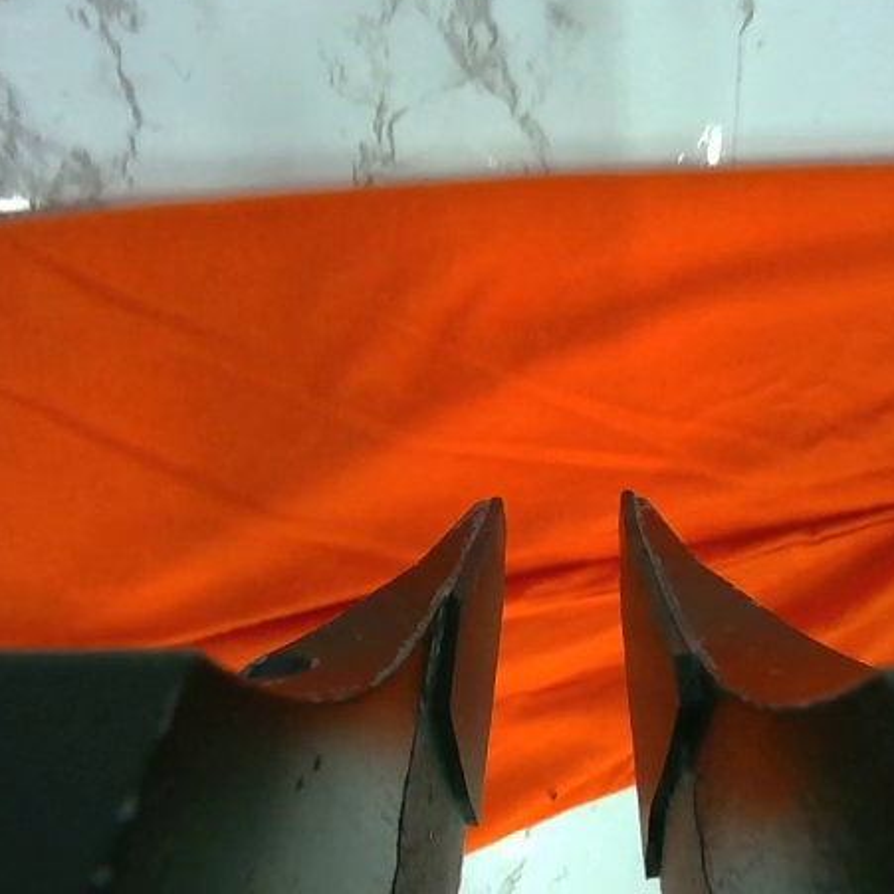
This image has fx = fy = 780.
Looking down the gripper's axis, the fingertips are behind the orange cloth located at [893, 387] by 9.4 centimetres.
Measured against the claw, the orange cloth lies right.
